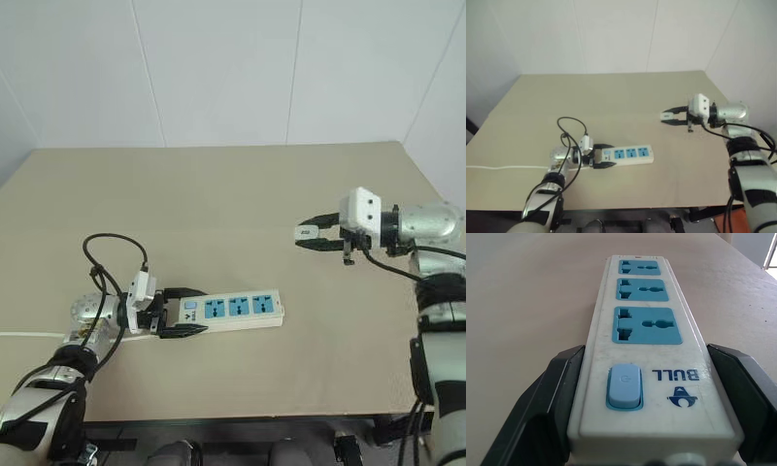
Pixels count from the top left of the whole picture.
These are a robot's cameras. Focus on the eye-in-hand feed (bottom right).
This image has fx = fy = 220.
distance camera to the blue switch seen at (624,386): 0.07 m
